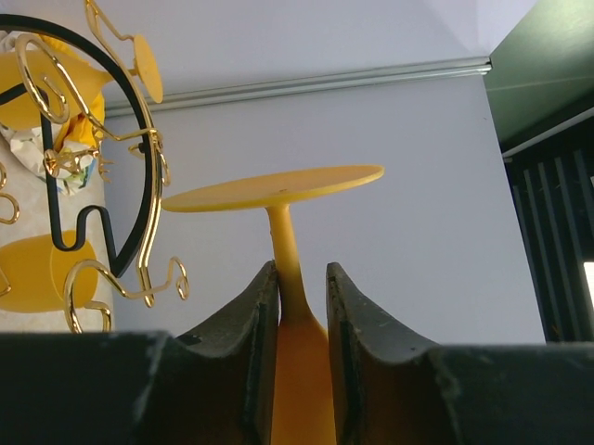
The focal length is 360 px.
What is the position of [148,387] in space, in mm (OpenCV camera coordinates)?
(-15, 17, 36)

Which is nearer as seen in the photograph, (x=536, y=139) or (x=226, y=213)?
(x=226, y=213)

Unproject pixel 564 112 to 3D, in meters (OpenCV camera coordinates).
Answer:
(1.375, -0.578, 1.873)

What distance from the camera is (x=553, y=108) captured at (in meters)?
1.795

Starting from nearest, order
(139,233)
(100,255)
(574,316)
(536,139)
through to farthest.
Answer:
(139,233), (100,255), (536,139), (574,316)

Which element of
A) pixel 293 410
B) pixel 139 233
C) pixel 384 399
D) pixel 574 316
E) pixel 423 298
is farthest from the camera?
pixel 574 316

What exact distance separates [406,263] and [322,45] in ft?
1.685

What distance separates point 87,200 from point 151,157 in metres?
0.520

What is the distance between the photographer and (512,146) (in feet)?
7.728

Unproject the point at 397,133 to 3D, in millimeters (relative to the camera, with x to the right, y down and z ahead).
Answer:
(233, -217, 879)

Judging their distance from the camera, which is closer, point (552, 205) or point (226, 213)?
point (226, 213)

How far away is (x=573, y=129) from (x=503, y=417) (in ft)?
8.322

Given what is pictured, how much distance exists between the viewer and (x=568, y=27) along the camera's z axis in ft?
3.709

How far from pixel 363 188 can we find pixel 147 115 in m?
0.624

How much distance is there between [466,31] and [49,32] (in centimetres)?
77.1

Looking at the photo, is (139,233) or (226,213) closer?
(139,233)

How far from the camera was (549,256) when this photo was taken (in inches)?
95.33

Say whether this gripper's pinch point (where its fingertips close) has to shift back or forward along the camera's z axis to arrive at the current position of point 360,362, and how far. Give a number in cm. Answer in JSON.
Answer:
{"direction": "back", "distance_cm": 8.4}

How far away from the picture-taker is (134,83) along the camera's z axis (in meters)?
0.301

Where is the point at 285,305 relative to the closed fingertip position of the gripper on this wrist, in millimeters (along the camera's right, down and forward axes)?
(-7, 10, -21)

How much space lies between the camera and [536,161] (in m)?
2.396

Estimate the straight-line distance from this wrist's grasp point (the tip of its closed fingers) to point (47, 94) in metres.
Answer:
0.185

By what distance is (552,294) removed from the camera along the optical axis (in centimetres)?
245.8

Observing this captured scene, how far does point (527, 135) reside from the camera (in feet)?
7.195

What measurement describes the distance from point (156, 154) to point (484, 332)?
80.8 centimetres

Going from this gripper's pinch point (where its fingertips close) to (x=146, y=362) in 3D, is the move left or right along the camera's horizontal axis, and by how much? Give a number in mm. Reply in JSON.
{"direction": "left", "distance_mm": 16}

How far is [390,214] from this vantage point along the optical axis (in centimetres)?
85.1
